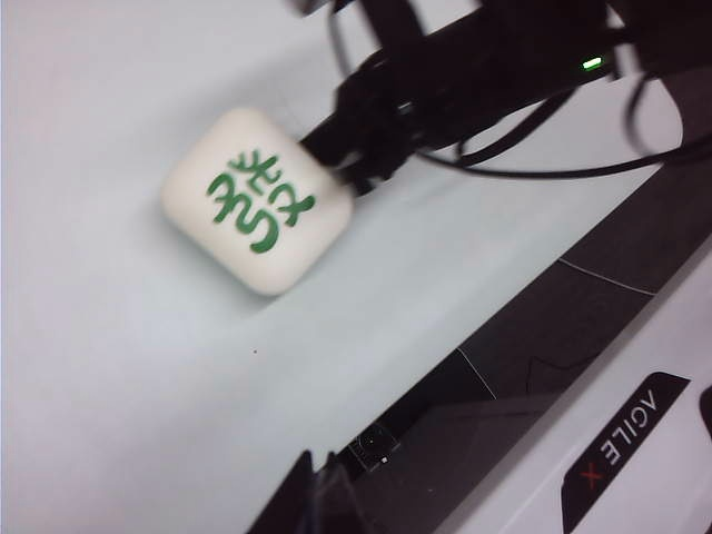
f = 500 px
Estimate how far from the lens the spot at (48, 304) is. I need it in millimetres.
312 millimetres
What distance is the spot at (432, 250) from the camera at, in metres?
0.41 metres
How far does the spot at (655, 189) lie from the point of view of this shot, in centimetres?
145 centimetres
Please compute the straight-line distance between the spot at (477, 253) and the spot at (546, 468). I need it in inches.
7 inches
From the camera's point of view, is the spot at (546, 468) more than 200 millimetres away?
yes
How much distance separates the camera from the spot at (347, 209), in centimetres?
33 centimetres
